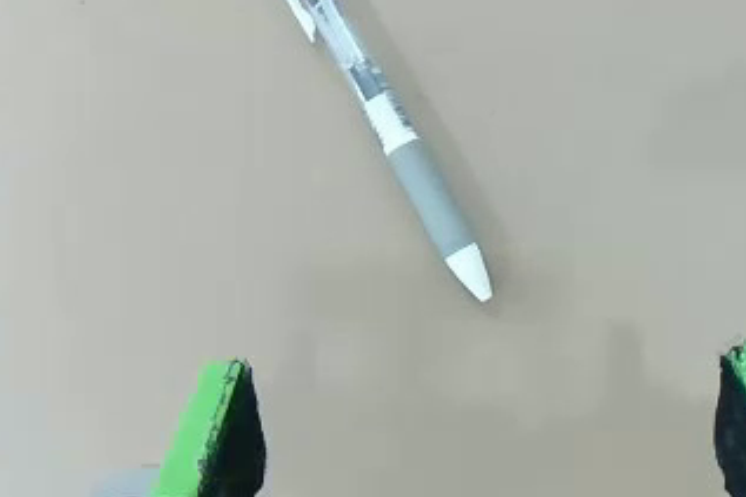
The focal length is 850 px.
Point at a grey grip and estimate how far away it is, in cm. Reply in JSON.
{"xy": [410, 163], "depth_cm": 24.6}
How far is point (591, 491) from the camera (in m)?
0.23
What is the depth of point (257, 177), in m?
0.26
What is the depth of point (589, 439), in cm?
23.7
